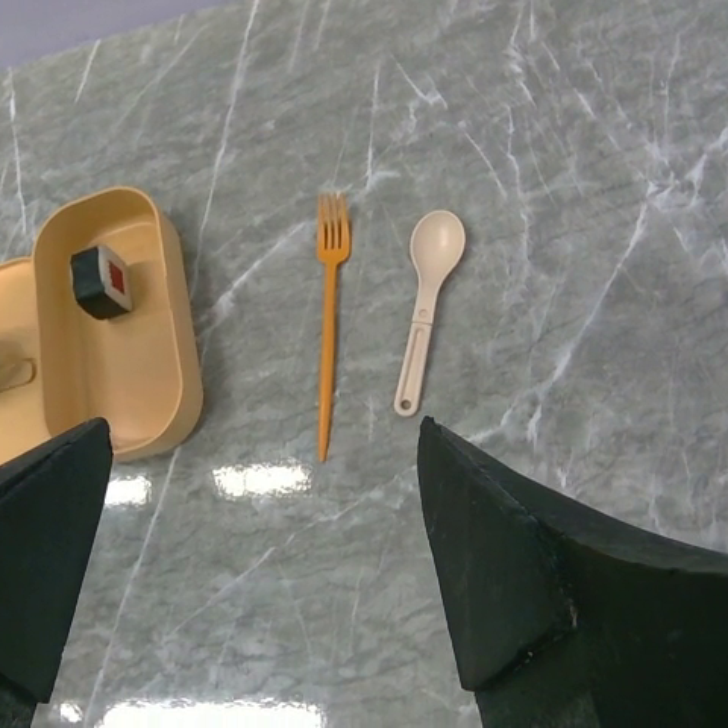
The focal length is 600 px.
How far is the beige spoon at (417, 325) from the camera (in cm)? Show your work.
Real span ≈ 13.2 cm
Edge pixels: (396, 411), (446, 211)
Span in pixels = √((446 - 396)² + (411 - 211)²) = 206 px
Depth = focal length × real span / span in pixels = 600 × 13.2 / 206 = 38.4 cm
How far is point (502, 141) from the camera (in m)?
0.397
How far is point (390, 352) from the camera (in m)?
0.382
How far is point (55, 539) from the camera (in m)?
0.113
